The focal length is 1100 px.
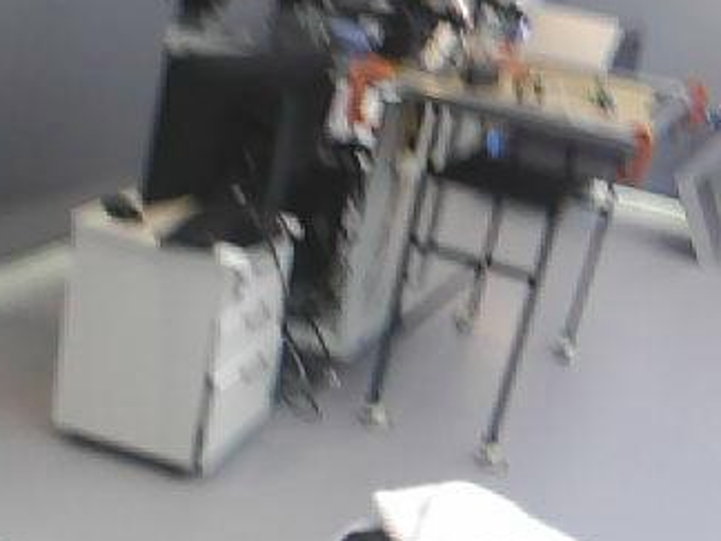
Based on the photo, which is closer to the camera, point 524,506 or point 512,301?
point 524,506

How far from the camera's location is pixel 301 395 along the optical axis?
9.004ft

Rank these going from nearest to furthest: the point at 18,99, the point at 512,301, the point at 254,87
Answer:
the point at 254,87, the point at 18,99, the point at 512,301

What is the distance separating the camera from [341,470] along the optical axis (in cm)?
245.6

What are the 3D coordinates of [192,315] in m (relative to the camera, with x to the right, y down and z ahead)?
(-0.341, 0.091, 2.248)

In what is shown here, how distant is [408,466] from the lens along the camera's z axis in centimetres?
250.6

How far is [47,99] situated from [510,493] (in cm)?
161.5

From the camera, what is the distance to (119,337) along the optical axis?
7.630 ft

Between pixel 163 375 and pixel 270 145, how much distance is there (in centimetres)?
53.4

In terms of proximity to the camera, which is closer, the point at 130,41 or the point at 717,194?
the point at 130,41

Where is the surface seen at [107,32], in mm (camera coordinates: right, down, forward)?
(-707, -666, 3162)

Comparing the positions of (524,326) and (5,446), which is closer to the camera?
(5,446)

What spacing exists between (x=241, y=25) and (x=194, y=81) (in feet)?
2.634

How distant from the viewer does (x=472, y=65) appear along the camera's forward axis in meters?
2.828

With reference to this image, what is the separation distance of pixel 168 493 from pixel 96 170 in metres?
1.344

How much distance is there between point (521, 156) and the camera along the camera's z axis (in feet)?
9.123

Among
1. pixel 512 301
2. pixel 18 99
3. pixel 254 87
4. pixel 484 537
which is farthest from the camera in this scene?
pixel 512 301

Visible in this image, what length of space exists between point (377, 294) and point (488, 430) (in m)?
0.511

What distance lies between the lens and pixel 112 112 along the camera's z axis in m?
3.294

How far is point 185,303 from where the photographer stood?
88.47 inches

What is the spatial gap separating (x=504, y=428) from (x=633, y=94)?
38.50 inches

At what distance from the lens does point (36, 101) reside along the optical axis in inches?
117.02

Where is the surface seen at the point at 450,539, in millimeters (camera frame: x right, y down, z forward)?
(9, 28, 111)
